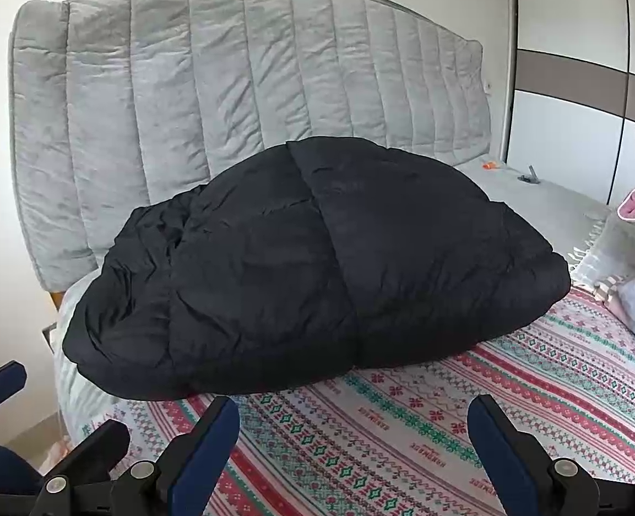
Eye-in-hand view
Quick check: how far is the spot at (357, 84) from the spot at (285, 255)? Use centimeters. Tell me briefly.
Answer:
roughly 76.3cm
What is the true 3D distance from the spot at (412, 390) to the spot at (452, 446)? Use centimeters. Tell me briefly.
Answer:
~8.9cm
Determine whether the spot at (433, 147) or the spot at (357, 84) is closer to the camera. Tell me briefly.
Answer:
The spot at (357, 84), it seems.
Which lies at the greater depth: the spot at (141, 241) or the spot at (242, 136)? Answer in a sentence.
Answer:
The spot at (242, 136) is more distant.
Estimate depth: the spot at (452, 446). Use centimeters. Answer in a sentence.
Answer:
Its depth is about 29.2cm.
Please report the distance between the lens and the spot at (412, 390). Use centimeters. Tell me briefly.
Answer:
Estimated at 36.9cm.
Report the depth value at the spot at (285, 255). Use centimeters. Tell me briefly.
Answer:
Roughly 32.2cm.
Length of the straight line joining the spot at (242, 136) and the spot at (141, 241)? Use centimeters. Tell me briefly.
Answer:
Estimated: 40.2cm.
